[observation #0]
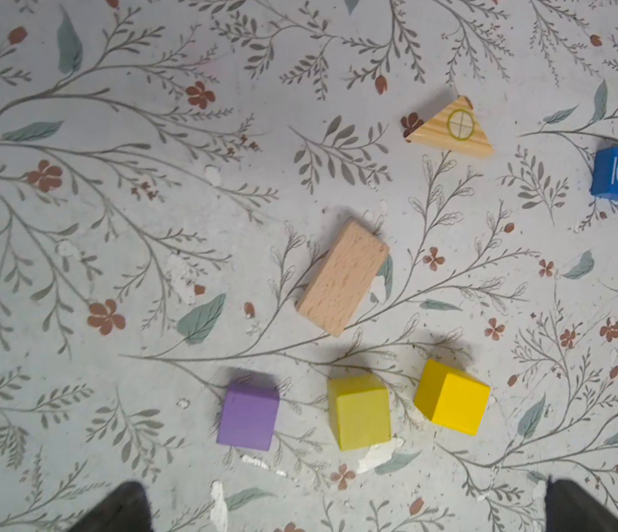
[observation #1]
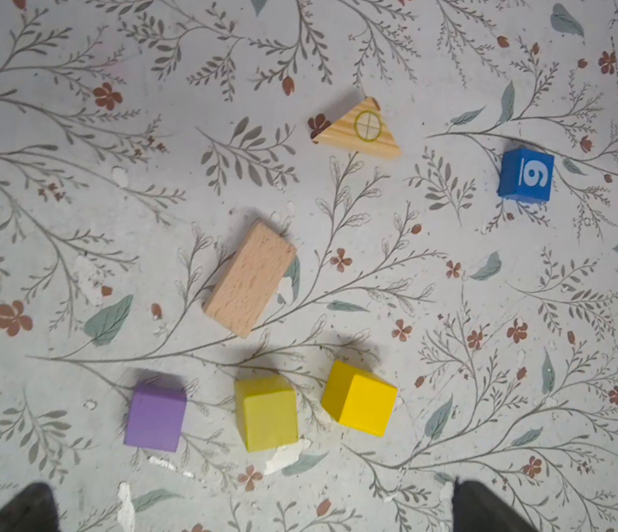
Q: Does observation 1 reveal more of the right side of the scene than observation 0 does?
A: Yes.
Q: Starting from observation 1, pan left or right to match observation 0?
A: Left.
